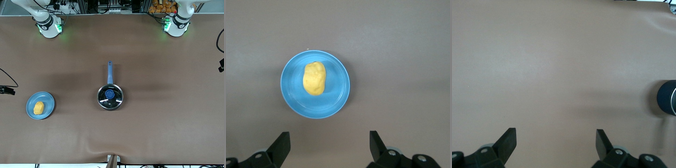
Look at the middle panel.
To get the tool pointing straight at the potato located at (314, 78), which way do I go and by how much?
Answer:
left 5.1 cm, up 5.2 cm
